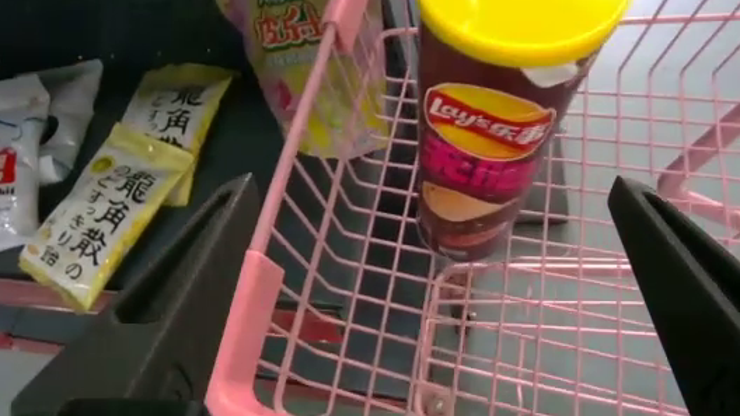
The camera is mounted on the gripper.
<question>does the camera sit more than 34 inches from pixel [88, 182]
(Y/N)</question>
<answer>N</answer>
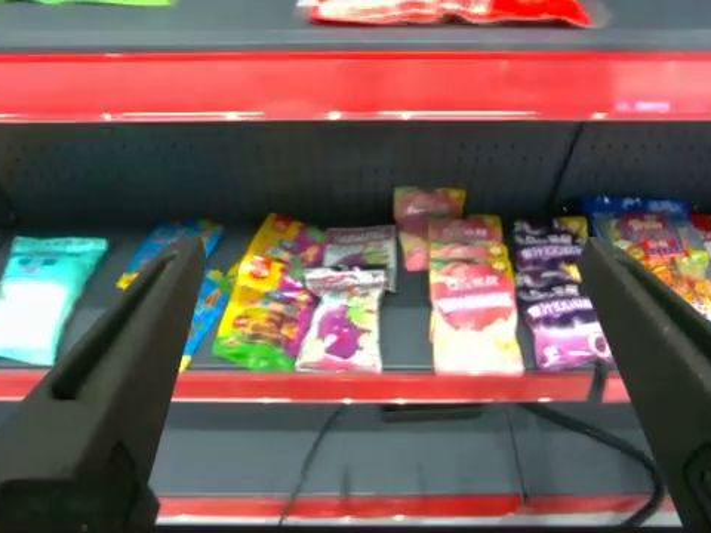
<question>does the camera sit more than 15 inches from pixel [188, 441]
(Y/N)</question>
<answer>Y</answer>
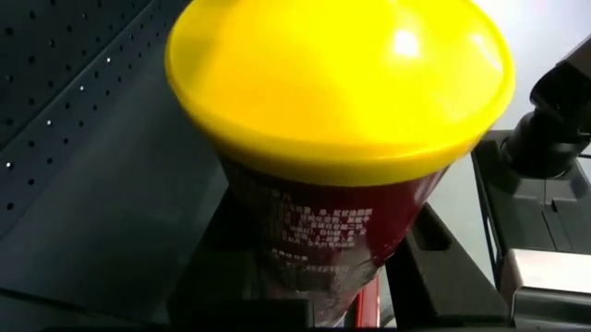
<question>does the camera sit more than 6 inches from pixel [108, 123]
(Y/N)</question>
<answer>Y</answer>
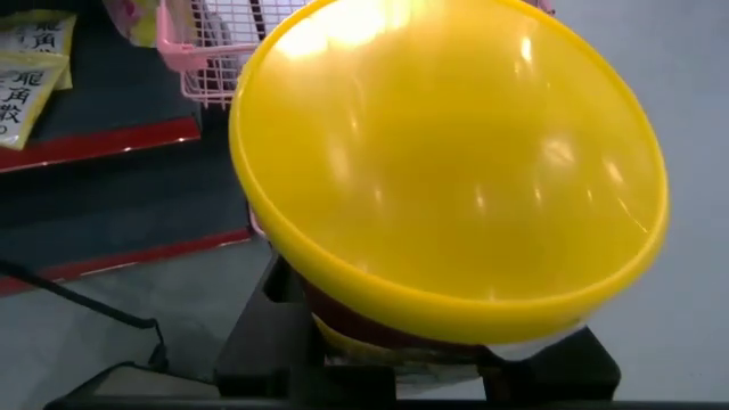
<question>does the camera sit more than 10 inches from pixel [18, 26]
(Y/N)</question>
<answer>Y</answer>
